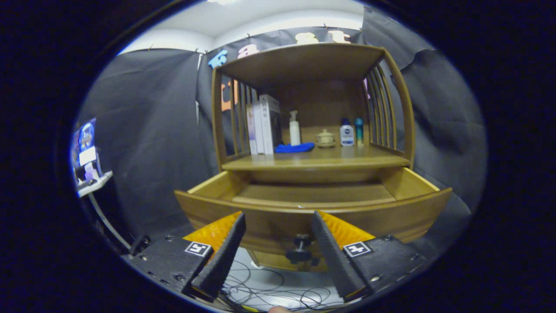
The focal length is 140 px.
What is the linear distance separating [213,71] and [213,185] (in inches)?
16.69

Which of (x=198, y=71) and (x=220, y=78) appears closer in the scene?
(x=220, y=78)

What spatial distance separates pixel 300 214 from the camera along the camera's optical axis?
15.9 cm

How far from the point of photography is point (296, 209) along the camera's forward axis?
16.2cm

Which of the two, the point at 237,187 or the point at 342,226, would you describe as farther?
the point at 237,187

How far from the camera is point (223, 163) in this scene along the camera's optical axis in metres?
0.411

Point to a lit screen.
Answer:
[89, 152]

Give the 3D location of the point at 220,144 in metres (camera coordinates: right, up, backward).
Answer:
(-0.190, 0.047, -0.398)

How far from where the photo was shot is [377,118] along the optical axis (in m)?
0.446

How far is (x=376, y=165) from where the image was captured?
0.911 ft

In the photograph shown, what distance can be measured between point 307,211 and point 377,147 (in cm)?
49.2

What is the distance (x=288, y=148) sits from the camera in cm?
53.2

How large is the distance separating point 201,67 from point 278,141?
1.270 m

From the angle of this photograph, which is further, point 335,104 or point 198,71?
point 198,71

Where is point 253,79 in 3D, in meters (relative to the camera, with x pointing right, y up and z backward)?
(-0.118, 0.381, -0.490)

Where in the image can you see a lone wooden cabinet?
(313,173)

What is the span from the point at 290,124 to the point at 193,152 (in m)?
0.944

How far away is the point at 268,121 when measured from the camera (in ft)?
1.627

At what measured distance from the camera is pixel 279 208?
0.548 ft
